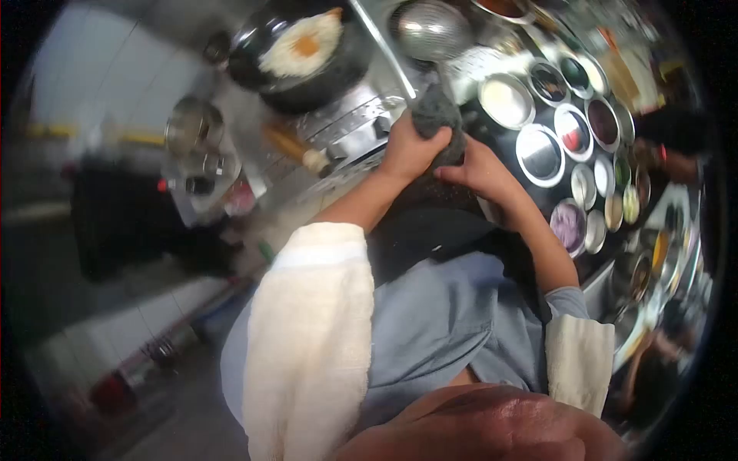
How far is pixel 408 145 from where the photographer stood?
0.306 meters

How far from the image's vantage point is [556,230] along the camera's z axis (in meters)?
0.476

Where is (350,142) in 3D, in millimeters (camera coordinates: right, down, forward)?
(-22, -215, 636)

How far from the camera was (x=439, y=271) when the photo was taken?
23.6 centimetres

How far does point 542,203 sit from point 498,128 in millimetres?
366

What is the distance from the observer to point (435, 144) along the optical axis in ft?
0.998

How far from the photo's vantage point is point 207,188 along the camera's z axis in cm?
83.3

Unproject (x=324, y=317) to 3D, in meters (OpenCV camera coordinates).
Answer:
(-0.027, 0.078, 0.173)

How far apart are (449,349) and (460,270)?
0.101 metres

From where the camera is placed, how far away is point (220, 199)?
867mm

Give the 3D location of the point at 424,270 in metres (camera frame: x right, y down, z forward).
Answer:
(0.067, 0.053, 0.234)

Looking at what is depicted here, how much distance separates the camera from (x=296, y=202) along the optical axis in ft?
2.896

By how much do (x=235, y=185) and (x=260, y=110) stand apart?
0.307 m

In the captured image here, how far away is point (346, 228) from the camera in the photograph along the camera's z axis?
0.754 ft

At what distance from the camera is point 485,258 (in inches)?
9.93
